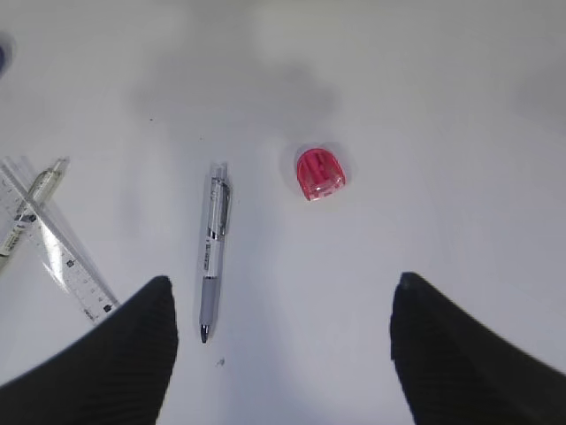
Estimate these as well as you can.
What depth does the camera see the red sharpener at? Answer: 35.8 centimetres
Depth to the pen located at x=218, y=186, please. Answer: 36.8 centimetres
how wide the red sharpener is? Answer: 3.6 centimetres
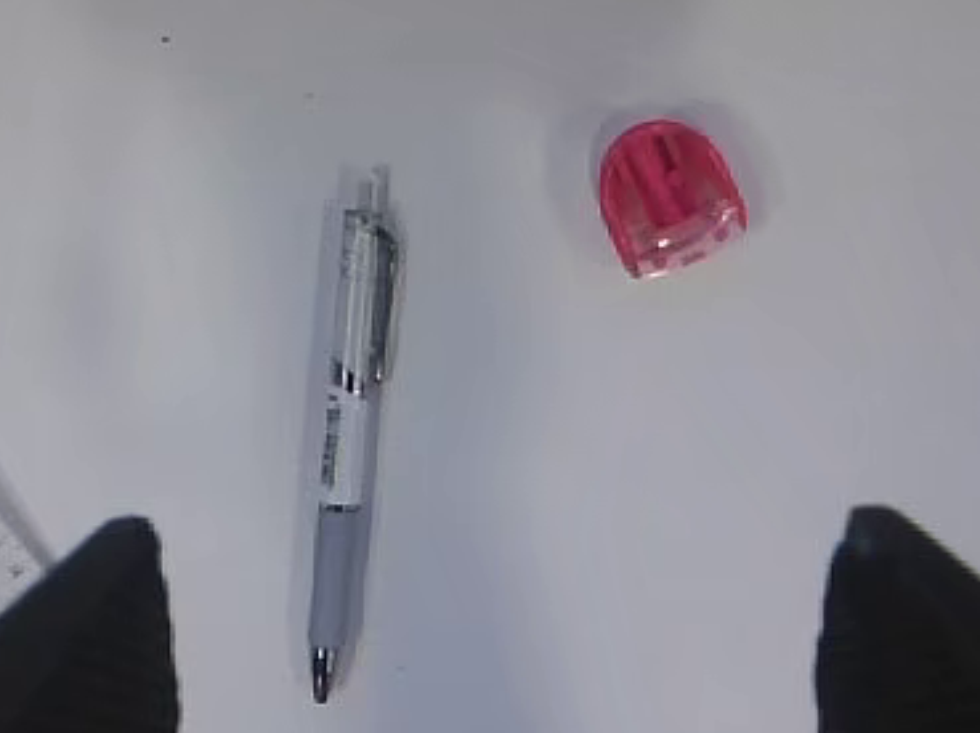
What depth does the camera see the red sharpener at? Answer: 35.6 centimetres
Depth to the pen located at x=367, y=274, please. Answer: 37.0 centimetres
